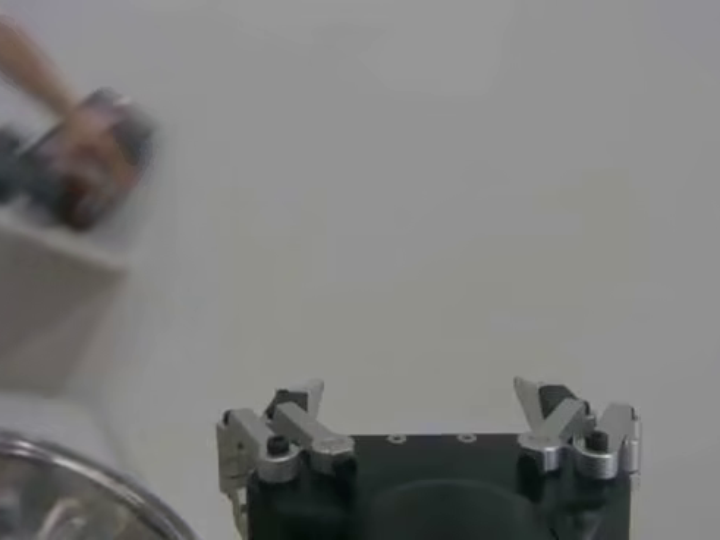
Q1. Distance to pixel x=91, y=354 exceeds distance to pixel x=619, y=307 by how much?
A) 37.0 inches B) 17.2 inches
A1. B)

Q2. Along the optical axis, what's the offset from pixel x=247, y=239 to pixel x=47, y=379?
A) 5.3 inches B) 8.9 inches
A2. A)

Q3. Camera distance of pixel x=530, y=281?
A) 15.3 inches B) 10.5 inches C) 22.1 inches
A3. C)

